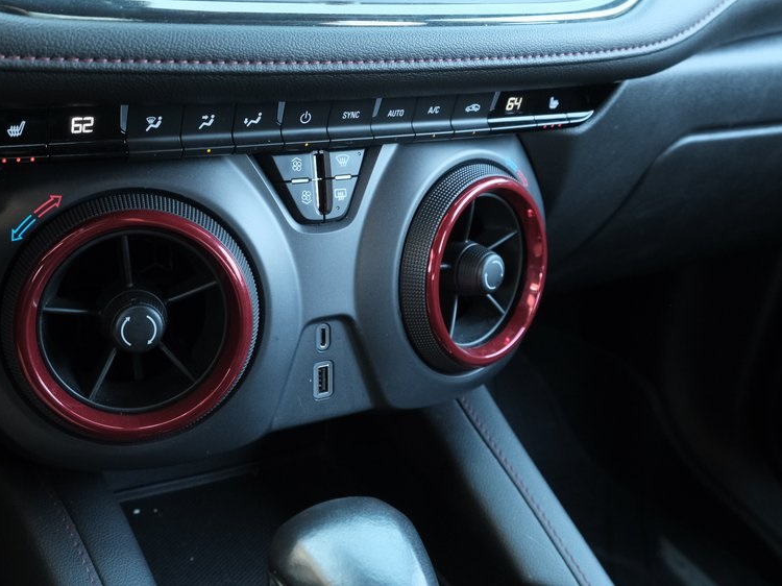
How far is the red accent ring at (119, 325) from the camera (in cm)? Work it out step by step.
Edge pixels: (10, 325), (258, 325)
Physical size ≈ 10.0 cm
Size in pixels = 258 − 10 = 248 px
Focal length ≈ 920 px
Depth = focal length × physical size / size in pixels = 920 × 10.0 / 248 = 37.1 cm
